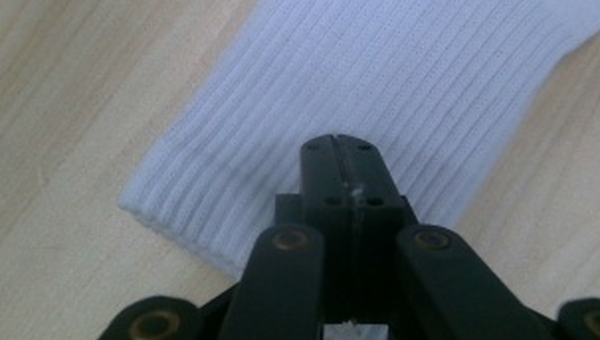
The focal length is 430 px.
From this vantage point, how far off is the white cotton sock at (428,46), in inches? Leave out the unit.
4.6
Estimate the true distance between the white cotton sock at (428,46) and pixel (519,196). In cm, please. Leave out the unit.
4.8
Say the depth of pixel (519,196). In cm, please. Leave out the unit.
11.9
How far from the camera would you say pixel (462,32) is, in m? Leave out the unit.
0.117
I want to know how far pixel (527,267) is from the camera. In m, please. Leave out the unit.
0.120
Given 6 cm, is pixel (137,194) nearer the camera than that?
no
